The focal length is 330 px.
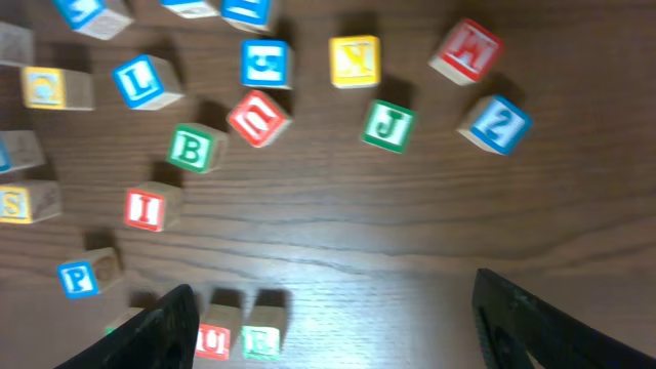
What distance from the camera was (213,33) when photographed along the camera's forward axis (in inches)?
10.06

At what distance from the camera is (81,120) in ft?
0.912

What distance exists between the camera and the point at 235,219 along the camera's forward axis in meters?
0.282

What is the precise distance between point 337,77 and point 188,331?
181 mm

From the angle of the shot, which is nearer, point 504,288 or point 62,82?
point 504,288

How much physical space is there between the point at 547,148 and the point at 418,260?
13.1 cm

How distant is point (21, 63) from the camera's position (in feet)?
0.864

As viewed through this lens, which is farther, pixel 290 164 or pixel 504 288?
pixel 290 164

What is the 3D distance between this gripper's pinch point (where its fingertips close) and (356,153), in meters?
0.180

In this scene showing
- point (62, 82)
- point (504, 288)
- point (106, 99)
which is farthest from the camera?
point (106, 99)

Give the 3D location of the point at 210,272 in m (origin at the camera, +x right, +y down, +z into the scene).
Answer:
(-0.101, 0.079, 0.294)

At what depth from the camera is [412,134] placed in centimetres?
25.6

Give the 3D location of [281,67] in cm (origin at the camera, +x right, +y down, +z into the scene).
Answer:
(-3.0, -7.9, 22.7)

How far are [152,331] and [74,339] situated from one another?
0.344 m

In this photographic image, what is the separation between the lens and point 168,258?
0.967 ft

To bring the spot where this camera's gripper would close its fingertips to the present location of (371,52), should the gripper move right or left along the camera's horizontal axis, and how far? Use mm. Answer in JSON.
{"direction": "right", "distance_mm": 31}

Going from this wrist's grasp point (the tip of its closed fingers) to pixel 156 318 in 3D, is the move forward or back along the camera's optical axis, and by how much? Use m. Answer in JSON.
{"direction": "back", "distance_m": 0.020}

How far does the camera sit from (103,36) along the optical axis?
0.256m

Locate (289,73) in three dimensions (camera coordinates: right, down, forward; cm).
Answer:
(-2.6, -7.9, 24.1)

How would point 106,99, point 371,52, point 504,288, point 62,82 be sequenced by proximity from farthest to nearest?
point 106,99, point 62,82, point 371,52, point 504,288

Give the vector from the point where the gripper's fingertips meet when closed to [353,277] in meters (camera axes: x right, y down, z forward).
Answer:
(0.024, 0.045, 0.188)

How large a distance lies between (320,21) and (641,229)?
11.50 inches

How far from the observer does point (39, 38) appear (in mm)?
268

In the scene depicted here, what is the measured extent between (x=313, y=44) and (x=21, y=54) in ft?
0.762

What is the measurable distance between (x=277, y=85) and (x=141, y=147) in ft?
0.443

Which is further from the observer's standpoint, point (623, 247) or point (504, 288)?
point (623, 247)

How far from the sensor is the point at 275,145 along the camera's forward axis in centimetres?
26.7
